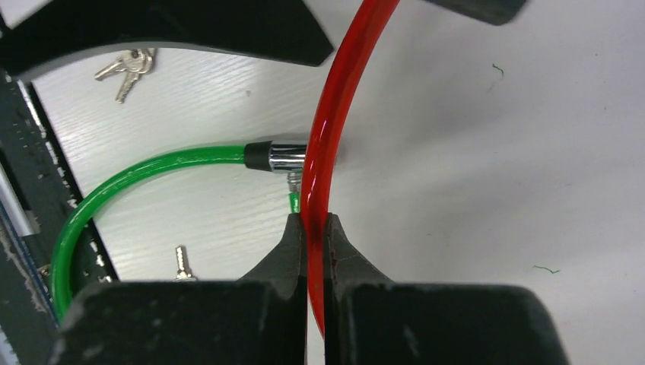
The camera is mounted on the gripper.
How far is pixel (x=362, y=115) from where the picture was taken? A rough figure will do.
The depth is 22 centimetres.
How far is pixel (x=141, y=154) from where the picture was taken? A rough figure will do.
The depth is 24 centimetres.
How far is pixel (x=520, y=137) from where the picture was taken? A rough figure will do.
The depth is 21 centimetres.
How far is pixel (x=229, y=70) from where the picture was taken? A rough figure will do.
The depth is 22 centimetres.
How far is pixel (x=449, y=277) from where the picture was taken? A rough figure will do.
The depth is 23 centimetres.
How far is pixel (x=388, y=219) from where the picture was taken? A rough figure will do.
The depth is 23 centimetres.
